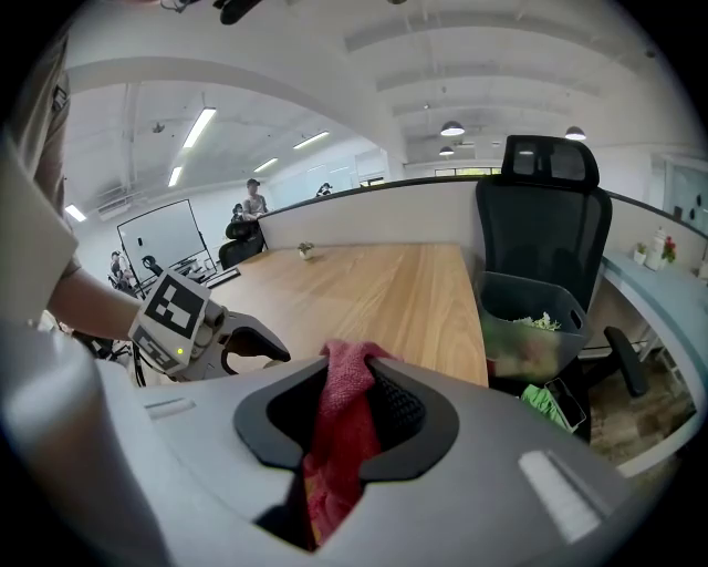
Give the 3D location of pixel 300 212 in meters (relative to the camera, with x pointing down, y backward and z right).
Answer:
(-0.381, -0.897, -0.299)

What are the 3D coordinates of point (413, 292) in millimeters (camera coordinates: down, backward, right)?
(33, -373, 140)

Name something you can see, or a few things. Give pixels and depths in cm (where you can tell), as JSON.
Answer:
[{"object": "grey bin", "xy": [501, 287], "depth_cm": 46.5}, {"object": "black office chair", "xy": [543, 210]}]

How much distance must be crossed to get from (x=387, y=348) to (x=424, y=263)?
342 millimetres

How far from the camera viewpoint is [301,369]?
0.08m

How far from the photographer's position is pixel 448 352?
8.53 inches

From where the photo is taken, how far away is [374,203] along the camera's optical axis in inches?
27.33

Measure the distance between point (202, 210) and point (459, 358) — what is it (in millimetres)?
6813

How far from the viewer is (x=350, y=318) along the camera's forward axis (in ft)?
1.11

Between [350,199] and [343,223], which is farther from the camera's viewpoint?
[343,223]

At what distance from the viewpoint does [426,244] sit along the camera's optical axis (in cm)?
64.9

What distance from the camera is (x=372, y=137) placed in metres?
2.83

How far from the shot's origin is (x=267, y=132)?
3566mm

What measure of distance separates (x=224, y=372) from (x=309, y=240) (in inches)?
34.77

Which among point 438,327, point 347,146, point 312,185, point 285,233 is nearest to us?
point 438,327

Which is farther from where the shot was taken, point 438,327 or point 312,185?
point 312,185

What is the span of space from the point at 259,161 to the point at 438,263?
7.06m

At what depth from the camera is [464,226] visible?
0.58m
